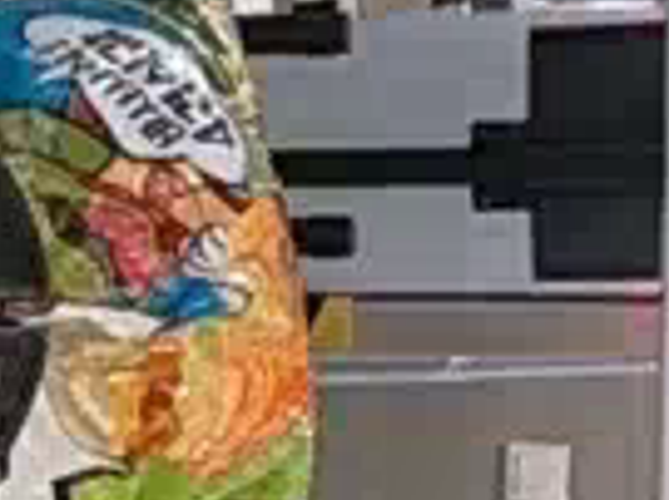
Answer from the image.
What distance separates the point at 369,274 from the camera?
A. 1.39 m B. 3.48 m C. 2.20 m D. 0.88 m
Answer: C
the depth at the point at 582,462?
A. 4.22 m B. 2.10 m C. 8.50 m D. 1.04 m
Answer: B
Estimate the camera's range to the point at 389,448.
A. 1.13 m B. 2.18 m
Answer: B
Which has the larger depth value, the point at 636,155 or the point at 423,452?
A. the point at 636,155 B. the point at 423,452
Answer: B
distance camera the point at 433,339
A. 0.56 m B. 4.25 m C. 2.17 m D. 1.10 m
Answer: C
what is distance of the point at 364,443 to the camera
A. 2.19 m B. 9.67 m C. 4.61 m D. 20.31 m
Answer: A
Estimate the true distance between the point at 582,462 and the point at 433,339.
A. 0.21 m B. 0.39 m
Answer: B
